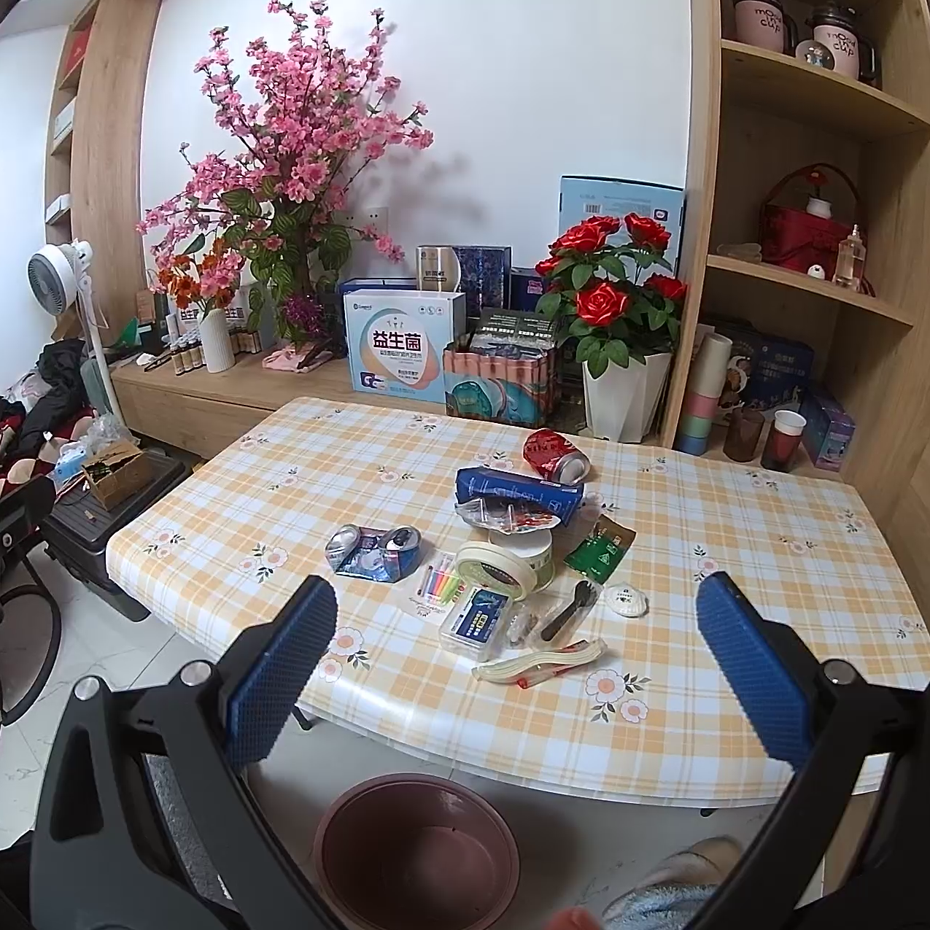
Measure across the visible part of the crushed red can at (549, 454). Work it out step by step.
Actual span ≈ 11.0 cm
Edge pixels: (527, 437), (583, 480)
Apparent span = √((583 - 527)² + (480 - 437)²) = 71 px
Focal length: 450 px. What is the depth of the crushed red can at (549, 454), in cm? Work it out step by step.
Depth = focal length × actual span / apparent span = 450 × 11.0 / 71 = 69.7 cm
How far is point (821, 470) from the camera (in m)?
0.80
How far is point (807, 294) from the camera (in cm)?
85.0
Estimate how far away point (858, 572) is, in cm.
51.3
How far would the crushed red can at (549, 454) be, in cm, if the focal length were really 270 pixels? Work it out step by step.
Depth = focal length × actual span / apparent span = 270 × 11.0 / 71 = 41.8 cm
